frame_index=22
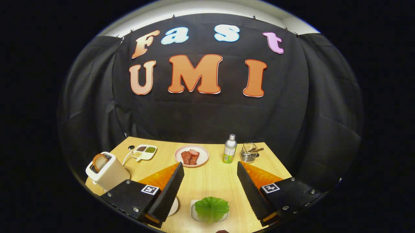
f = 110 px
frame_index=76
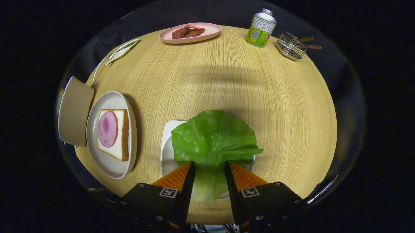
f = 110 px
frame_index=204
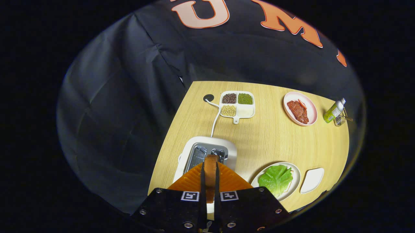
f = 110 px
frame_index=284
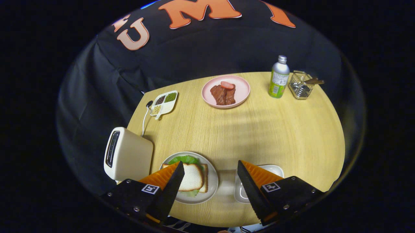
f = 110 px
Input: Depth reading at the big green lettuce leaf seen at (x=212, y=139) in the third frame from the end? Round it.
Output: 0.14 meters.
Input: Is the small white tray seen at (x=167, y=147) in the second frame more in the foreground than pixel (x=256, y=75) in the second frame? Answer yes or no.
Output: yes
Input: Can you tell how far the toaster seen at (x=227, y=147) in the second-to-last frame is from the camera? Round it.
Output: Estimated at 0.22 meters.
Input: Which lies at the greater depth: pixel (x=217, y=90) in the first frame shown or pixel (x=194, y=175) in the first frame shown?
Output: Probably pixel (x=217, y=90) in the first frame shown.
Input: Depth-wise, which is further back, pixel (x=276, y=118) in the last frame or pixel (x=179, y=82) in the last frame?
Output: That would be pixel (x=179, y=82) in the last frame.
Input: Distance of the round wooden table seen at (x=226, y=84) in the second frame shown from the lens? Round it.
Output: Depth: 0.18 meters.
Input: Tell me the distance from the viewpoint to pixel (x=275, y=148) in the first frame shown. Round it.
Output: Looks like 0.78 meters.
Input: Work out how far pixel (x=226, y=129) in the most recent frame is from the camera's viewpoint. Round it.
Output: Pixel (x=226, y=129) in the most recent frame sits about 0.35 meters away.
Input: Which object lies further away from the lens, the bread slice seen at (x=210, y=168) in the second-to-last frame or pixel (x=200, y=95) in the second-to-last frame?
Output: It would be pixel (x=200, y=95) in the second-to-last frame.
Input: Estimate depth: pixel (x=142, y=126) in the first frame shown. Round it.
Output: Depth: 0.89 meters.
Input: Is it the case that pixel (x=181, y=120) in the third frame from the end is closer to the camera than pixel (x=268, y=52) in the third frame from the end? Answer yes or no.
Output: yes
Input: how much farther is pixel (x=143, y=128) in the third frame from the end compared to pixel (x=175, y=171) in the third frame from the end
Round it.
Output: 0.06 meters.
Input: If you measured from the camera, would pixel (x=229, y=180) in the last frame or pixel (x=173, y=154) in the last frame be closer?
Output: That's pixel (x=229, y=180) in the last frame.
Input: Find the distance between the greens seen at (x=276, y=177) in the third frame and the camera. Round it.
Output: It's 0.26 meters away.
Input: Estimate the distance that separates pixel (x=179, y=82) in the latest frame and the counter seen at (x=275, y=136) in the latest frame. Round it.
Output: 0.77 meters
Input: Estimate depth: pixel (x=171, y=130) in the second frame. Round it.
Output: Roughly 0.16 meters from the viewpoint.
